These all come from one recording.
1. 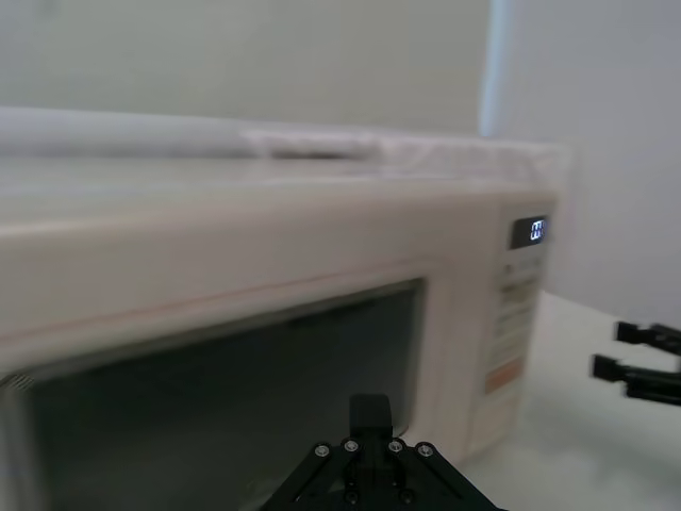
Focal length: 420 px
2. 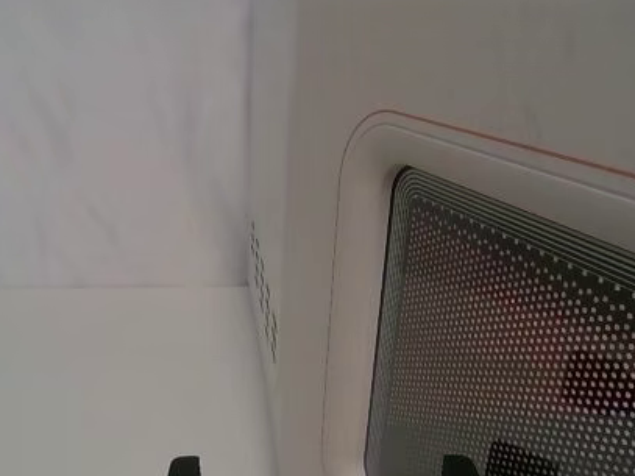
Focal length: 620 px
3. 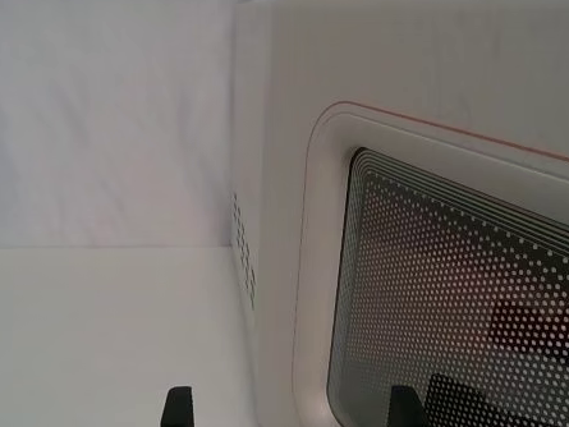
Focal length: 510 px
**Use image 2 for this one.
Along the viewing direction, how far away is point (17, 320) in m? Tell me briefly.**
0.491 meters or so.

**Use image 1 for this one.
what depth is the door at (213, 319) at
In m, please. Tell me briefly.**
It's roughly 0.189 meters from the lens.

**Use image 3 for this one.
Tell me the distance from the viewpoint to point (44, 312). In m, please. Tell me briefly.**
0.434 meters from the camera.

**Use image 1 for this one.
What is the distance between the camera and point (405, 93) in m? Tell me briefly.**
0.809 meters, roughly.

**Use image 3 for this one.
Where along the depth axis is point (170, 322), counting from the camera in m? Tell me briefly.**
Maybe 0.439 meters.

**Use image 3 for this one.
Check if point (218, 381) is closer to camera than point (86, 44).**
Yes

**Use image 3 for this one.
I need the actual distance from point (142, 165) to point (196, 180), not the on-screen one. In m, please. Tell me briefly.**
~0.059 meters

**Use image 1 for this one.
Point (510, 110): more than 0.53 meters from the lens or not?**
Yes

